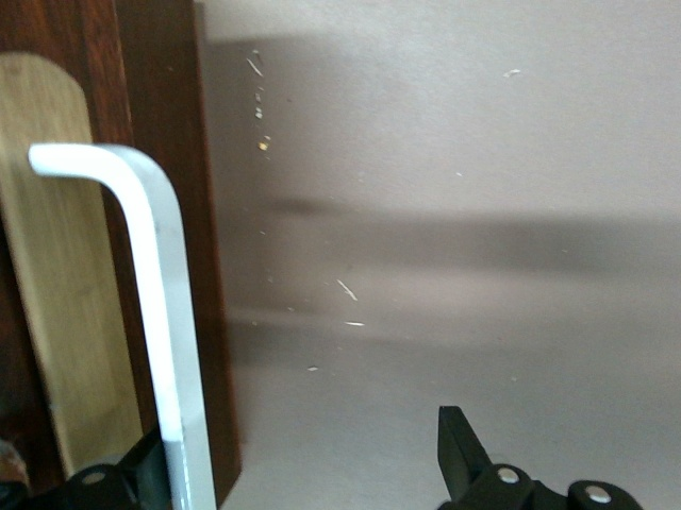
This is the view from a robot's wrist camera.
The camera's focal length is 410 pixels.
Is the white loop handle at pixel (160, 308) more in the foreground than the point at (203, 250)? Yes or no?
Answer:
Yes.
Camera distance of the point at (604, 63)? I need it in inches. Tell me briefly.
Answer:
Depth: 7.8 inches.
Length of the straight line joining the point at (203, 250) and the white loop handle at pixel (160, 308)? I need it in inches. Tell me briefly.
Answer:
Best guess: 5.8 inches.
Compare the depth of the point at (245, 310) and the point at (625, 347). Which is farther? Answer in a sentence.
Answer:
I'd go with the point at (245, 310).
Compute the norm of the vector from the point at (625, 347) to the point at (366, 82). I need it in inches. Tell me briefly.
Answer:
Roughly 8.2 inches.
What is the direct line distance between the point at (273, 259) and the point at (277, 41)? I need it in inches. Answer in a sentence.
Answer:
My estimate is 5.1 inches.
